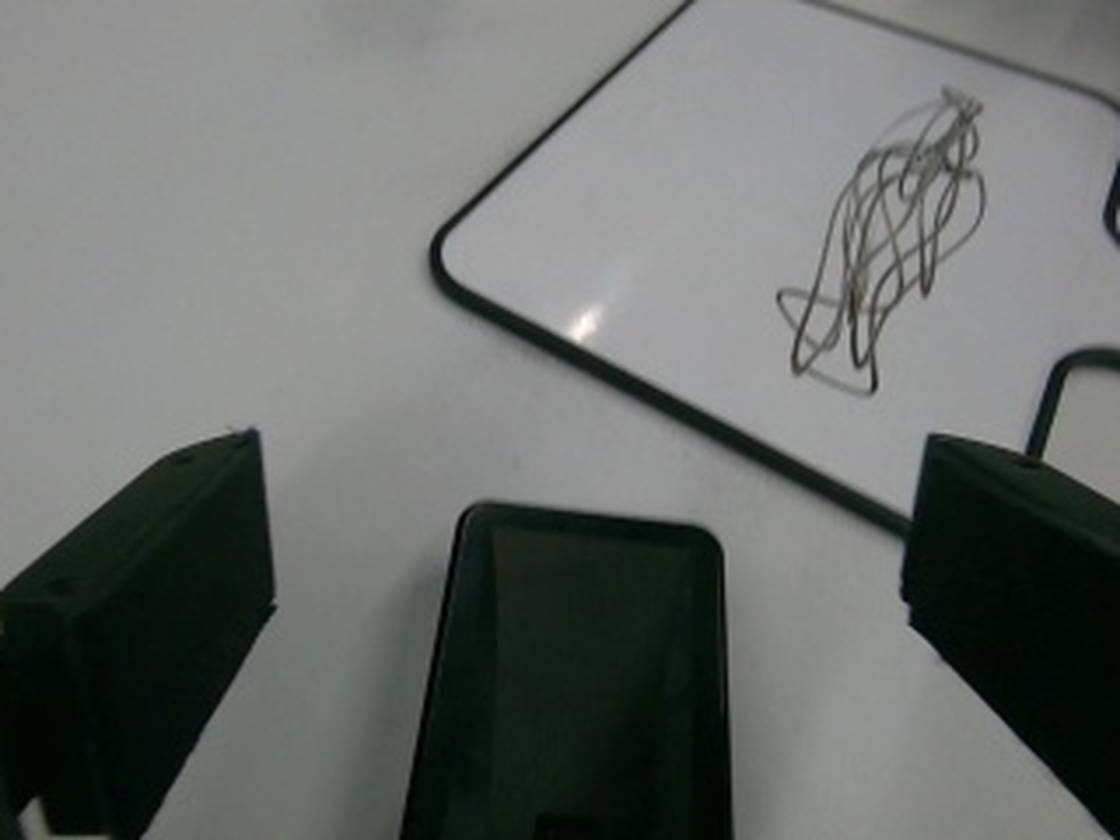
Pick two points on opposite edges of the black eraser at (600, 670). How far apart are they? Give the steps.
Actual span ≈ 5.0 cm
Opposite edges: (432, 670), (726, 670)
Span in pixels = 726 − 432 = 294 px
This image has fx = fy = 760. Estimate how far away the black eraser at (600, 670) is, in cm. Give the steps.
Depth = focal length × actual span / span in pixels = 760 × 5.0 / 294 = 12.9 cm
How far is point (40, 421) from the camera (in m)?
0.185
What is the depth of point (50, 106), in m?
0.254
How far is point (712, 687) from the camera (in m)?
0.126
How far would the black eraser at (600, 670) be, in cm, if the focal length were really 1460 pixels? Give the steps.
Depth = focal length × actual span / span in pixels = 1460 × 5.0 / 294 = 24.8 cm
